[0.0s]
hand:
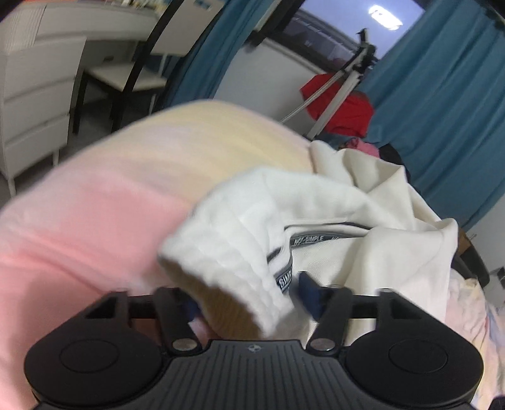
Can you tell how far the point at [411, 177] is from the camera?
153cm
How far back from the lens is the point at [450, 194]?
147cm
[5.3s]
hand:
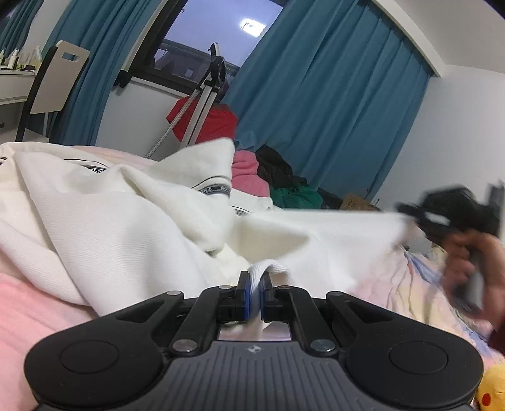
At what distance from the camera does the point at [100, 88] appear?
123cm
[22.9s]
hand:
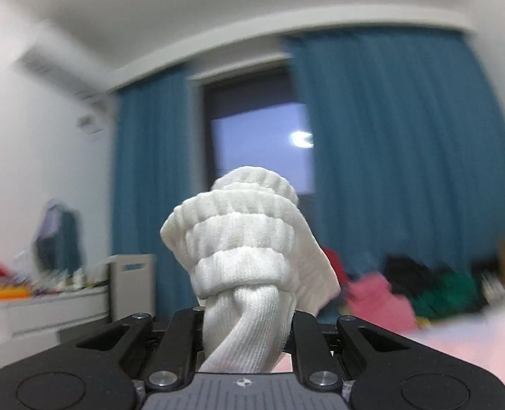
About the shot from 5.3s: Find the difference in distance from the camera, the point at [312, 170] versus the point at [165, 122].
35cm
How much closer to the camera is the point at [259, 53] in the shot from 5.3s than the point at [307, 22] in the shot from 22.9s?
45cm
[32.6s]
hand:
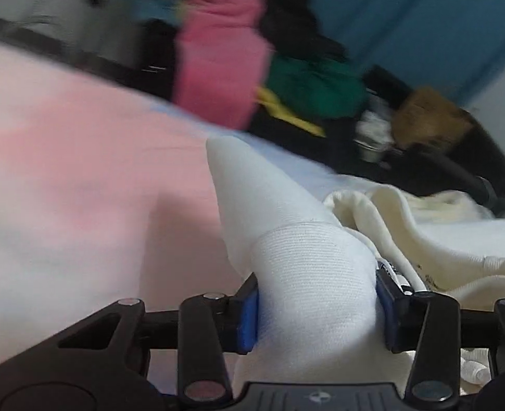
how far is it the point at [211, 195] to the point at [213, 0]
97cm
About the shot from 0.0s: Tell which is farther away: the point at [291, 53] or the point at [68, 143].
the point at [291, 53]
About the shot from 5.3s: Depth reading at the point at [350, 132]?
180cm
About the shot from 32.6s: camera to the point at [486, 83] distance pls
182cm
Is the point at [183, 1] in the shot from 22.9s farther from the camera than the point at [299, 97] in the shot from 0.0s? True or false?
true
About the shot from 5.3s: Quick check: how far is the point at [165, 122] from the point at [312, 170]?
125cm
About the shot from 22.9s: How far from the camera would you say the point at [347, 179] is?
165cm
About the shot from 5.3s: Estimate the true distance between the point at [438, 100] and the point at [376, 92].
78cm
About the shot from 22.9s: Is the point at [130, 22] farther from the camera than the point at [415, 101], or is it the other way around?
the point at [130, 22]
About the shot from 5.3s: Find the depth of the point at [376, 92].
171cm
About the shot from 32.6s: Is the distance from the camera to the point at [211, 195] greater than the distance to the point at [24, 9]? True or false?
false
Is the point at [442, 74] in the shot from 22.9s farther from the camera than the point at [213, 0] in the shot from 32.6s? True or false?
true
